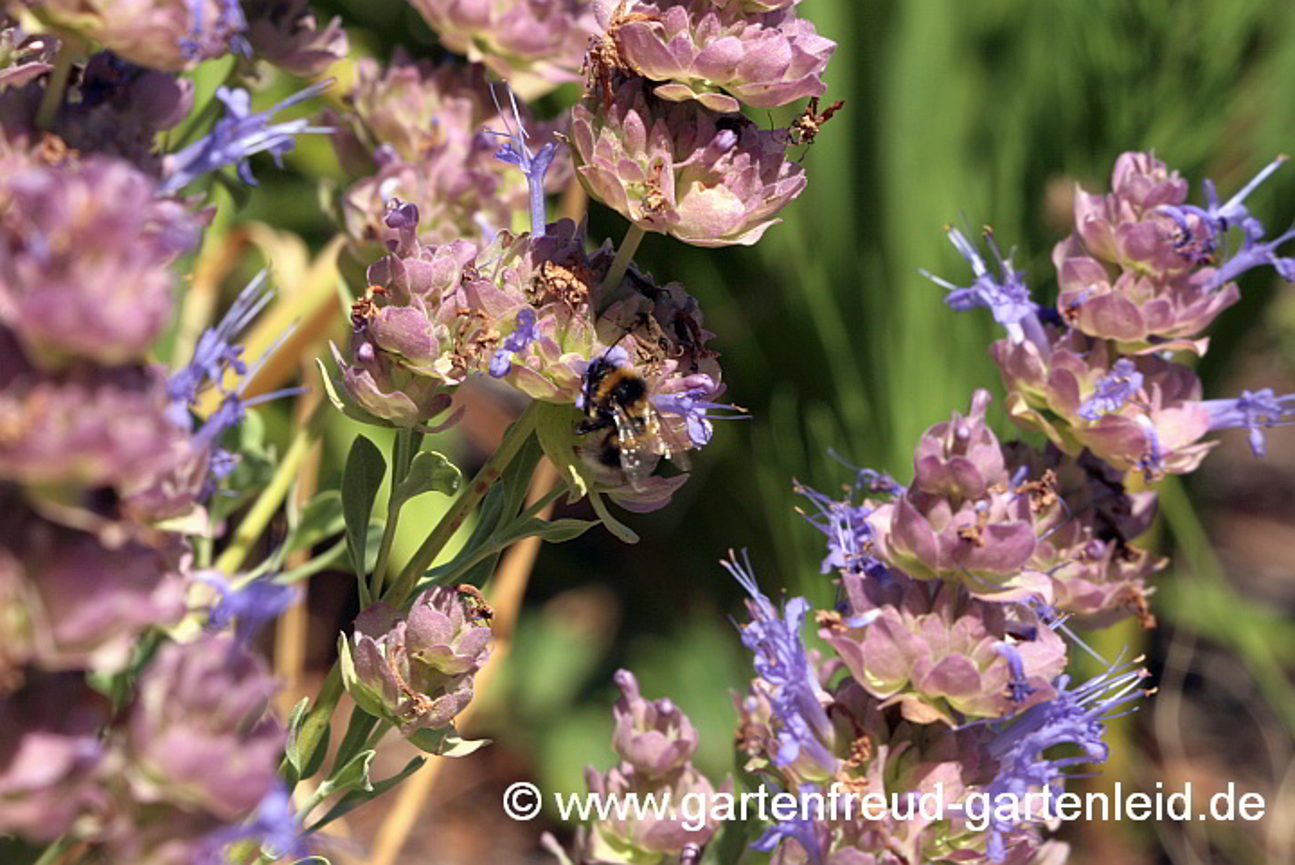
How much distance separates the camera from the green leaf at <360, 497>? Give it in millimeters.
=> ~229 mm
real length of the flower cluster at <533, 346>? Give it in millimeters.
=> ~38 mm
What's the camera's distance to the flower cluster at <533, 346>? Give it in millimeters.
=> ~206 mm
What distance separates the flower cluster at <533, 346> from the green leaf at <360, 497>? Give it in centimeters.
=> ~3.4 cm
